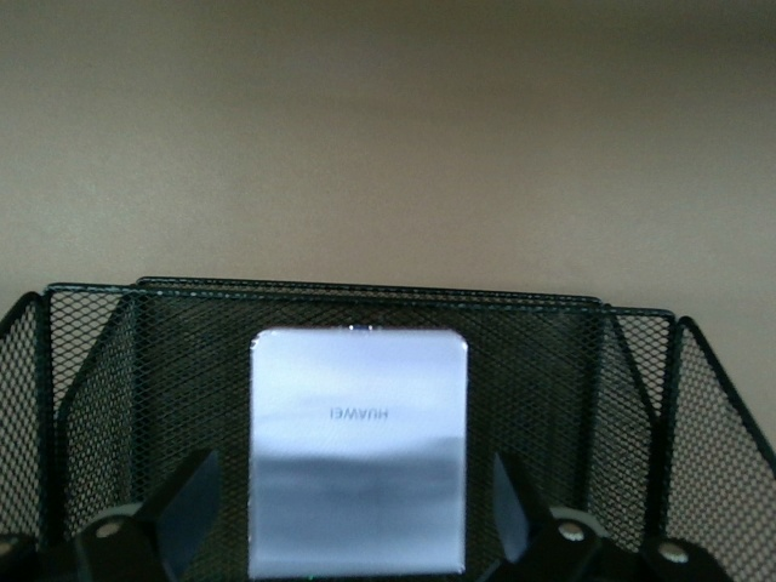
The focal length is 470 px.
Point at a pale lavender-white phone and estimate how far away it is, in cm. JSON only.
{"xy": [359, 451], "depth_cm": 15.3}
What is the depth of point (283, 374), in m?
0.15
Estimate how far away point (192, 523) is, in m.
0.13
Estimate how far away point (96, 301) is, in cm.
19.6
